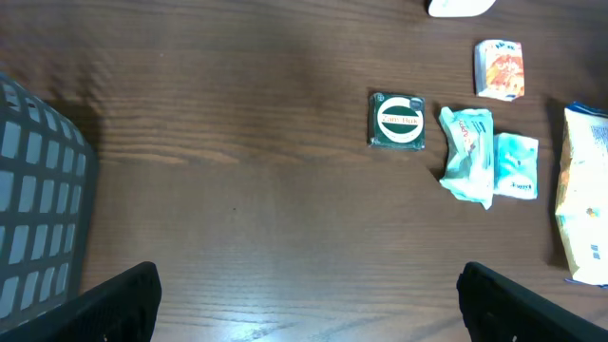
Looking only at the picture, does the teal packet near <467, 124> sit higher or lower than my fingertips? The teal packet near <467, 124> is higher in the picture.
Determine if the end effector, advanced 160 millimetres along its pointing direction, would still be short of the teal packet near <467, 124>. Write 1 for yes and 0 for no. 1
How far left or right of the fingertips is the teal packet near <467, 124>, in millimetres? 194 millimetres right, more or less.
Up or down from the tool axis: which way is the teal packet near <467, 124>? Shift down.
